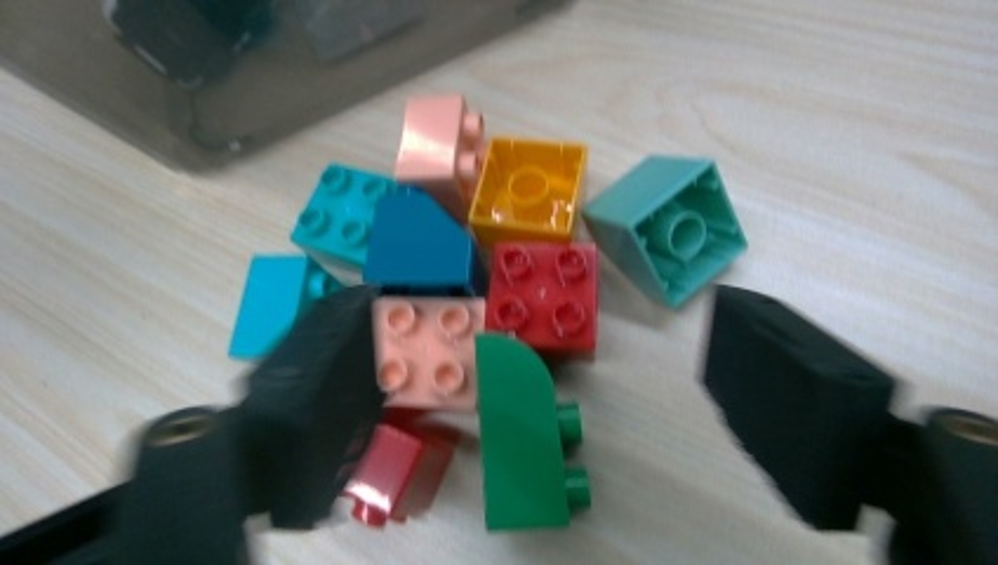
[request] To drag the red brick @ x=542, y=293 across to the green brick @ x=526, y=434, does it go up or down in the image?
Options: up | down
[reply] down
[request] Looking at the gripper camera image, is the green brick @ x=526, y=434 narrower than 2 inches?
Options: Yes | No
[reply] Yes
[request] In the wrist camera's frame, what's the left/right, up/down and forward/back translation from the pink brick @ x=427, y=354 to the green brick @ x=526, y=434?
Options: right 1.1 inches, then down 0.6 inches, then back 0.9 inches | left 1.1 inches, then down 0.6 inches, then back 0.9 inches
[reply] right 1.1 inches, then down 0.6 inches, then back 0.9 inches
